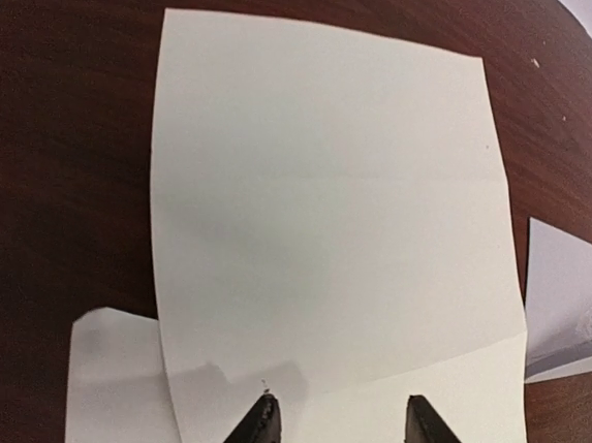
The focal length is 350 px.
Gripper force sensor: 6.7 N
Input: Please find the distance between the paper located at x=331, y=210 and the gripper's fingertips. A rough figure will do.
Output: 8 centimeters.
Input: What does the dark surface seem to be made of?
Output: It seems to be made of dark brown wood.
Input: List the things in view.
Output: Paper sheets, dark table, gripper tips
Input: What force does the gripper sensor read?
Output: The gripper force sensor reads 6.7 N.
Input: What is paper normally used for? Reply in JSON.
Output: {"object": "paper", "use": "writing, drawing or printing on"}
